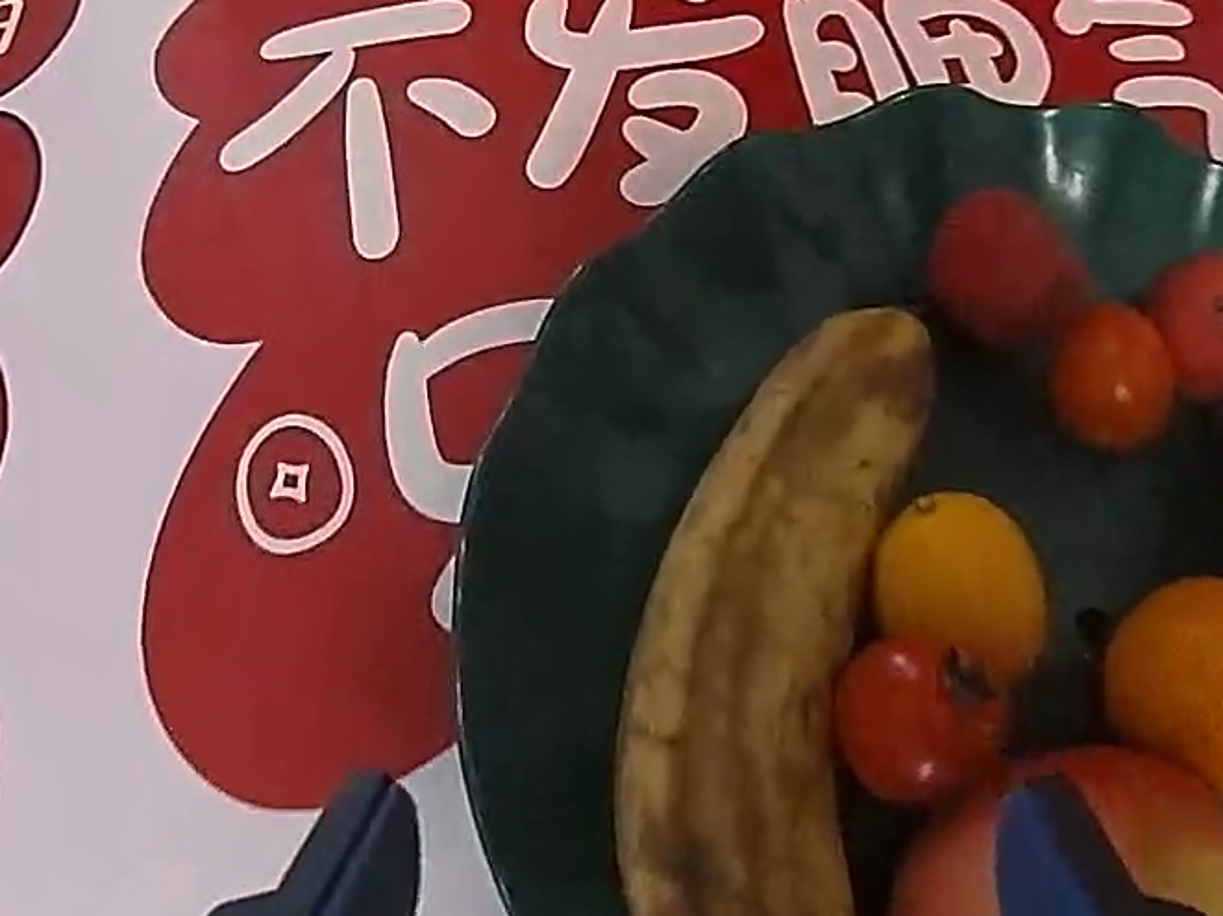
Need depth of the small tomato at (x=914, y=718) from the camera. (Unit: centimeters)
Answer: Somewhere near 16.3cm.
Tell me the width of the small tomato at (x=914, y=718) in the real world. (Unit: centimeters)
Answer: It's about 2.7cm across.
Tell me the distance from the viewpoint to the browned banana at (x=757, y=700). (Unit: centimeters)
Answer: Looks like 17.2cm.
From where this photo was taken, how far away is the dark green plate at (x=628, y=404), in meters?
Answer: Maybe 0.207m.
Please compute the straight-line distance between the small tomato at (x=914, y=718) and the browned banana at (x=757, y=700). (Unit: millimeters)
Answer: It comes to 24mm.
